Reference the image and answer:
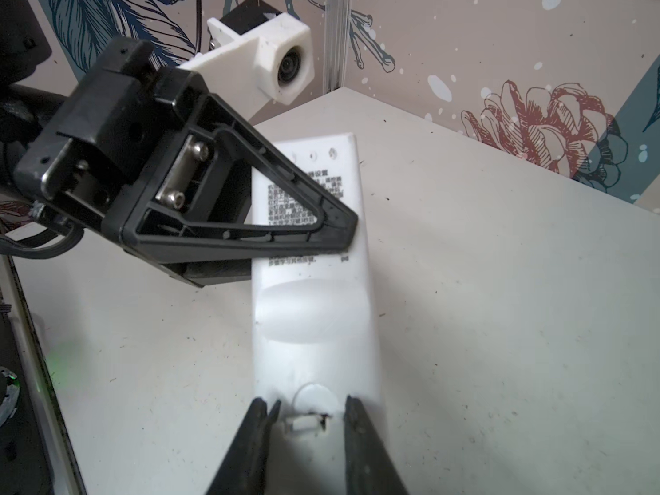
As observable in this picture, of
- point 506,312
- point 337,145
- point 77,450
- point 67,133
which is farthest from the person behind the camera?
point 506,312

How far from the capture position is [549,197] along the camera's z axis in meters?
0.487

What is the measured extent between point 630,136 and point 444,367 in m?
0.467

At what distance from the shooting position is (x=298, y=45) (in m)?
0.156

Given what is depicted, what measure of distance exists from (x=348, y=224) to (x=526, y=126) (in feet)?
1.958

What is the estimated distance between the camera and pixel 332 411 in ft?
0.323

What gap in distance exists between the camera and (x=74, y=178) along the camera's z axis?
93mm

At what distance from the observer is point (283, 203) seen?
4.84 inches

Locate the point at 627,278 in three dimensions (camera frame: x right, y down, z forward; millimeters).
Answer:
(356, 35, 391)

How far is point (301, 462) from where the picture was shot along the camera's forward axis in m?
0.093

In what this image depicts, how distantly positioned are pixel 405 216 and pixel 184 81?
0.372 metres

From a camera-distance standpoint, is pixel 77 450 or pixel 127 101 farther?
pixel 77 450

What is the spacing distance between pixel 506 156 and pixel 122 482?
0.665m

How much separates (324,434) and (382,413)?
0.068 ft

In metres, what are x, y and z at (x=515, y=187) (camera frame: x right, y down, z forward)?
(0.292, -0.089, 0.499)

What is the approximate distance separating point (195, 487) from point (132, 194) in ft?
0.768

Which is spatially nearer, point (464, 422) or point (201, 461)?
point (201, 461)

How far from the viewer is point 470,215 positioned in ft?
1.481

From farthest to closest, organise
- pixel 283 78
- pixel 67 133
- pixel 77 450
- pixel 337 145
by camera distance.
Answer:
pixel 77 450
pixel 283 78
pixel 337 145
pixel 67 133

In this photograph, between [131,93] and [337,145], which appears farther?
[337,145]

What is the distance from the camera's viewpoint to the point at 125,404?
26.0 centimetres

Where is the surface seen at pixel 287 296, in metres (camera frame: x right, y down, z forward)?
(-0.017, 0.017, 0.113)

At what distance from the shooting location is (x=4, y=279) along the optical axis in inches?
13.03
